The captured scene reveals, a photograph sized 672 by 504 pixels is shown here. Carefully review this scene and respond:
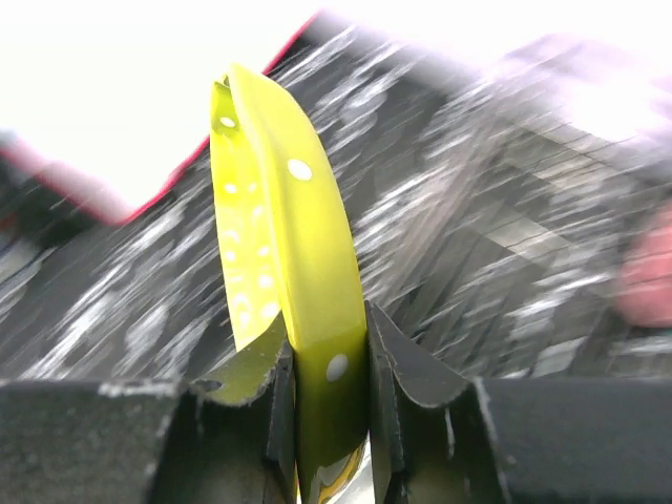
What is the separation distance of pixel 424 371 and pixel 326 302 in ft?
0.099

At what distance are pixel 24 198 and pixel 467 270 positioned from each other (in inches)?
25.10

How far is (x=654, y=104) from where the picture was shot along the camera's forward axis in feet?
1.448

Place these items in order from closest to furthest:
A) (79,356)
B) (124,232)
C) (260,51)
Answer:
(79,356), (124,232), (260,51)

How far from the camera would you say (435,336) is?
480 millimetres

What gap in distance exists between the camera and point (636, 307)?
466 millimetres

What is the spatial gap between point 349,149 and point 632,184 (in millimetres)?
371

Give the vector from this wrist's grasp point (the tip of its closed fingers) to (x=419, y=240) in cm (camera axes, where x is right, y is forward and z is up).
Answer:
(10.2, 37.4, 3.9)

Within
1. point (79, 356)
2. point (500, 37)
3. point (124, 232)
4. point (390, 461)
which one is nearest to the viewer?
point (390, 461)

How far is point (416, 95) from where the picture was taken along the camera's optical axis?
60.2cm

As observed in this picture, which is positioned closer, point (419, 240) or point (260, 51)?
point (419, 240)

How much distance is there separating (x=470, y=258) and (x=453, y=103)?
239mm

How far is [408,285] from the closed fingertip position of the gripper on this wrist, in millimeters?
366

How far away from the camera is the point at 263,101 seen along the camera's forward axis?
12.0 centimetres

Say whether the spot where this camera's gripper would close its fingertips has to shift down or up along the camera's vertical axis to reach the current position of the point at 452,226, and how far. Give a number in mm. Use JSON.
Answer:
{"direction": "up", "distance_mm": 58}

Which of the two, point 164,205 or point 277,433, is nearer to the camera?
point 277,433

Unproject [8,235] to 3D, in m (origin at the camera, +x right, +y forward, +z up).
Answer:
(-0.480, 0.589, 0.030)

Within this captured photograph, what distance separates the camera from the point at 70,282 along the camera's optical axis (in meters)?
0.556

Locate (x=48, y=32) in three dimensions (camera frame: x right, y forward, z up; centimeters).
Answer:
(-36.1, 50.4, 27.8)

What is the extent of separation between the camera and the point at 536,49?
0.463 metres

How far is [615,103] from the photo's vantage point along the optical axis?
464 millimetres

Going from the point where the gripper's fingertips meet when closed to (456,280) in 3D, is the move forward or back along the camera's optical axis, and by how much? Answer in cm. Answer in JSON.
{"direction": "forward", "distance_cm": 35.1}

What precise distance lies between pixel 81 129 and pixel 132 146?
0.201 ft

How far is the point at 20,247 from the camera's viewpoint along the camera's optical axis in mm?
585

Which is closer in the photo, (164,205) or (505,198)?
(505,198)

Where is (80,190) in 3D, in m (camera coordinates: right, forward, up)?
(-0.335, 0.525, 0.085)

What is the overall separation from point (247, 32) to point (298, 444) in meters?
0.658
